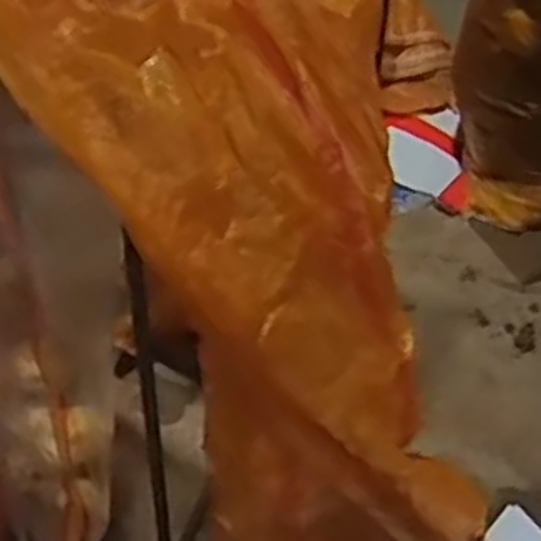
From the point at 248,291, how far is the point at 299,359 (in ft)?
0.235

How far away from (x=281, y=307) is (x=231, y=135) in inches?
4.79

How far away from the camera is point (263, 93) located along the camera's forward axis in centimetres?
60.6

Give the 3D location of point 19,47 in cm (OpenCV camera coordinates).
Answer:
(-12.8, -11.4, 48.9)

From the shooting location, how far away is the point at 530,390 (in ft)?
3.662

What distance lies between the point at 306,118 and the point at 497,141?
0.709 m

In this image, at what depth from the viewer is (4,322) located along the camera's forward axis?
0.758m

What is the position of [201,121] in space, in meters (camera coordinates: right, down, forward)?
(-0.041, -0.088, 0.566)

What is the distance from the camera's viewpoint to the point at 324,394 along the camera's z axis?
0.684 m

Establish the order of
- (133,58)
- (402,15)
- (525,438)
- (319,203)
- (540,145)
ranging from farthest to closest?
(402,15)
(540,145)
(525,438)
(319,203)
(133,58)

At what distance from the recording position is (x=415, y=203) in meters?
1.354

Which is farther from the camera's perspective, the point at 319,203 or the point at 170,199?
the point at 319,203

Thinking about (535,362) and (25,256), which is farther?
(535,362)

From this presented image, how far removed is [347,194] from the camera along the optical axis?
0.678m

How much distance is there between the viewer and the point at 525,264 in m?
1.304

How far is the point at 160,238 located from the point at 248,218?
62 millimetres

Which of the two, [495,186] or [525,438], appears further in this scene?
[495,186]

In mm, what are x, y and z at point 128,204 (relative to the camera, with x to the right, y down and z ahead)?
(-79, -37, 542)

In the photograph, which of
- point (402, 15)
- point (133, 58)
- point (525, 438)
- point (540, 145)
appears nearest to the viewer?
point (133, 58)

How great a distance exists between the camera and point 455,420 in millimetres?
1082

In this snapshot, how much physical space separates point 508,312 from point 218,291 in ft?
2.340

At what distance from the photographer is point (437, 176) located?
145.7 cm

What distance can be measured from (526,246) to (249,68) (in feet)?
2.626
